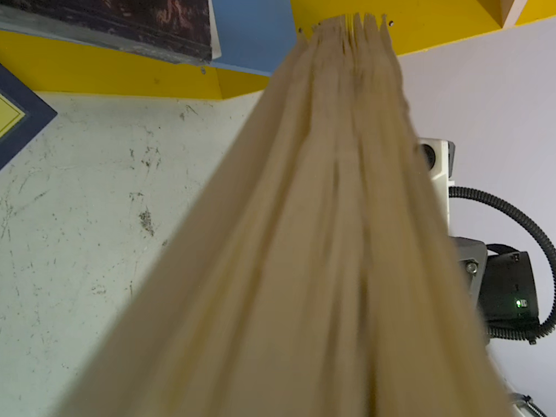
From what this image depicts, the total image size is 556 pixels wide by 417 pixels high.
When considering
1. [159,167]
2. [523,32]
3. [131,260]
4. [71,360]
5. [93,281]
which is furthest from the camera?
[523,32]

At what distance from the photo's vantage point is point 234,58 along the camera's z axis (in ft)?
1.22

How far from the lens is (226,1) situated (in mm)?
369

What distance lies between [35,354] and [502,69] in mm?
706

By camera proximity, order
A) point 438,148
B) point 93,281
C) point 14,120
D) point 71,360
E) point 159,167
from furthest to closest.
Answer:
point 159,167, point 93,281, point 71,360, point 14,120, point 438,148

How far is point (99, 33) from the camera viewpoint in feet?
0.57

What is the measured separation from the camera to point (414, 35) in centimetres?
42.2

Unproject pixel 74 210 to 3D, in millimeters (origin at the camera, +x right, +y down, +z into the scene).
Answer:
(-180, 2, 386)

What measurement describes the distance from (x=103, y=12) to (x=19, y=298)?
9.98 inches

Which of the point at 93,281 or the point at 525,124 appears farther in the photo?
the point at 525,124

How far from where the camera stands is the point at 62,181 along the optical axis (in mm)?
380

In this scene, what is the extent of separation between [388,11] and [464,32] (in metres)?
0.10

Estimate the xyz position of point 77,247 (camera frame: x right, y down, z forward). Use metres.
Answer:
(-0.176, 0.034, 0.383)

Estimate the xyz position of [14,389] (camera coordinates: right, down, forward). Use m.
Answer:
(-0.195, 0.129, 0.331)

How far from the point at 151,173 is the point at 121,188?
43 millimetres

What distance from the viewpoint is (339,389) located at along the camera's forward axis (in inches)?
3.12

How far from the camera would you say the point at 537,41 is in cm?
54.1

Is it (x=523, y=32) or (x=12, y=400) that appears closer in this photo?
(x=12, y=400)

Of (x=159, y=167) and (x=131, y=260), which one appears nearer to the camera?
(x=131, y=260)

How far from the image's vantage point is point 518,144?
585 mm

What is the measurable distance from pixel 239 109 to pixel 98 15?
0.46 m

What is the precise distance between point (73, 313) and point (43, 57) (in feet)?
0.69

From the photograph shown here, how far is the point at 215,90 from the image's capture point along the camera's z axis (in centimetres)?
56.2
